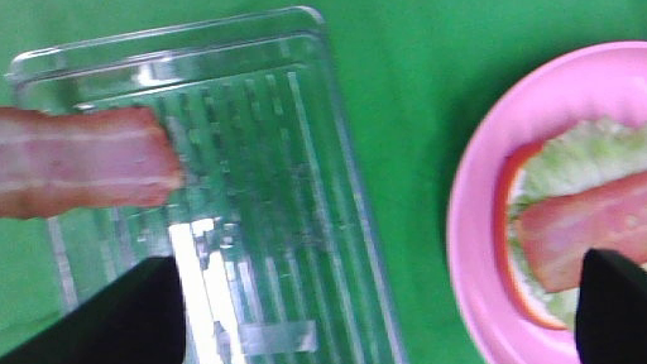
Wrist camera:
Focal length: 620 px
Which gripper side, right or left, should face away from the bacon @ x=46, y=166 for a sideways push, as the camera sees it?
right
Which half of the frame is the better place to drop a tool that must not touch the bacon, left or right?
right
